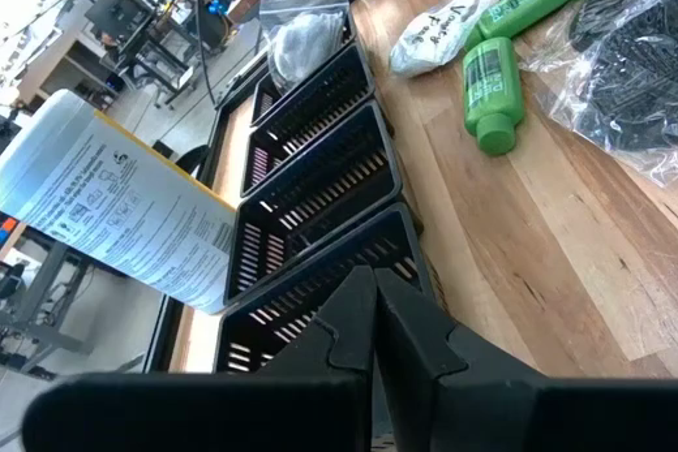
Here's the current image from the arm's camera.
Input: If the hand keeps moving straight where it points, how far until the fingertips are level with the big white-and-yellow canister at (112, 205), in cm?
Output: 21.1 cm
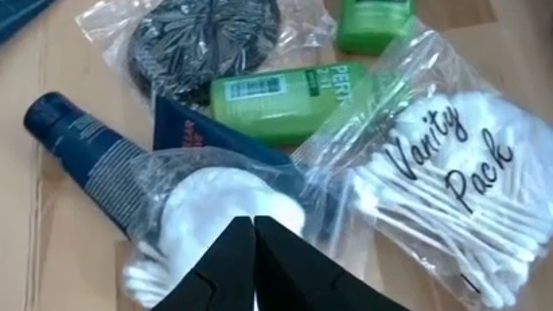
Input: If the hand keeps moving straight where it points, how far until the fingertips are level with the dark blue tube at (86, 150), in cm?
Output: 11.9 cm
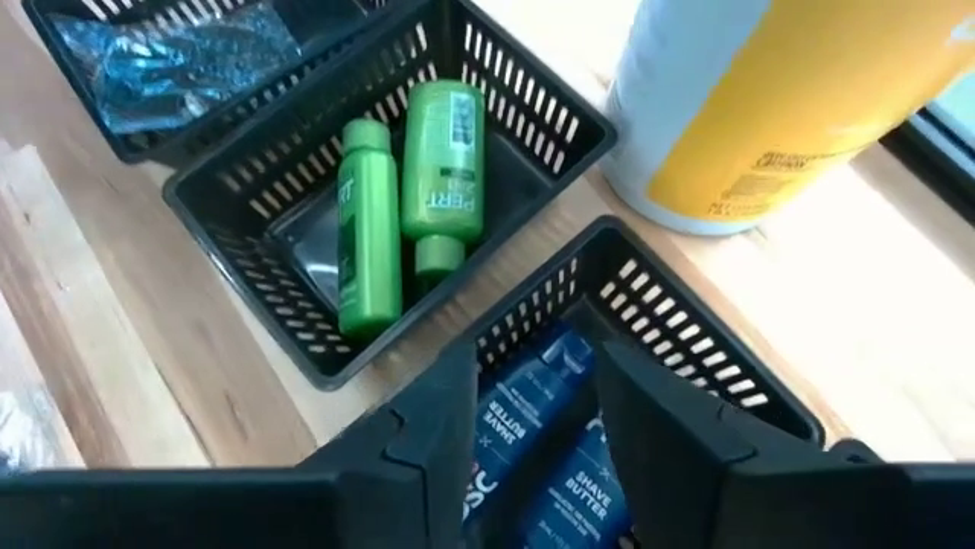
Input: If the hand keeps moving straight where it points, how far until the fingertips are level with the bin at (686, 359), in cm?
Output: 8.2 cm
